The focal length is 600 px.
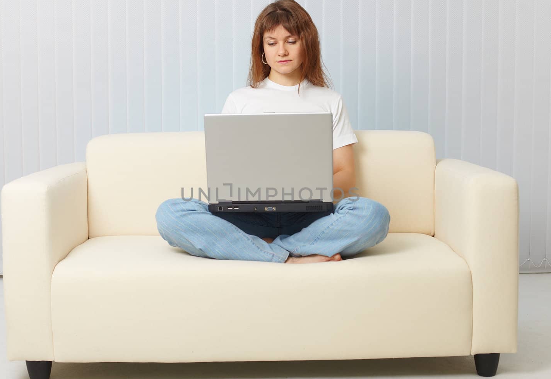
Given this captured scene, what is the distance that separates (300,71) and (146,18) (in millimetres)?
1095

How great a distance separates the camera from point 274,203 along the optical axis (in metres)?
1.64

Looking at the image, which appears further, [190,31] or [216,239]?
[190,31]

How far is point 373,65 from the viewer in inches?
118

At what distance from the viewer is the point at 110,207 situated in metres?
2.10

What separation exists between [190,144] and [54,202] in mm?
584

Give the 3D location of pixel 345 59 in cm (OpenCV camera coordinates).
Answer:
(35, -64, 298)

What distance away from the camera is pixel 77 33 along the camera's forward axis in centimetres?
293

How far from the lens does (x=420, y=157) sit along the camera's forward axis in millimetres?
2139

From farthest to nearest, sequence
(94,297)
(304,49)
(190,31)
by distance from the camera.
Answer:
1. (190,31)
2. (304,49)
3. (94,297)

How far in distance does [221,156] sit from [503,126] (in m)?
1.92

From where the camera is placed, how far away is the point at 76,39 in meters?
2.94

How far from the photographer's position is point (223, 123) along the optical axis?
1.62m

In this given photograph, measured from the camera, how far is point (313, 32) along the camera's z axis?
7.02ft

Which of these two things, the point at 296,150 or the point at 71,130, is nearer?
the point at 296,150

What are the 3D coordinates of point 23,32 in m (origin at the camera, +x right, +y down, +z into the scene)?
(-1.23, -0.77, 2.94)

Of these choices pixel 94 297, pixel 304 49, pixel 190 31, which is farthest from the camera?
pixel 190 31

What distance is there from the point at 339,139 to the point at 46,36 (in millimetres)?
1697

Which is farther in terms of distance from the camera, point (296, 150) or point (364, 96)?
point (364, 96)

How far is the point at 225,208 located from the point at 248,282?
0.21 meters

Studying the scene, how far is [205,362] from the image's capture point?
6.04ft

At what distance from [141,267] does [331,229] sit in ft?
1.76

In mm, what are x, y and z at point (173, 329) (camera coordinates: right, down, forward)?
(-274, 377, 1615)
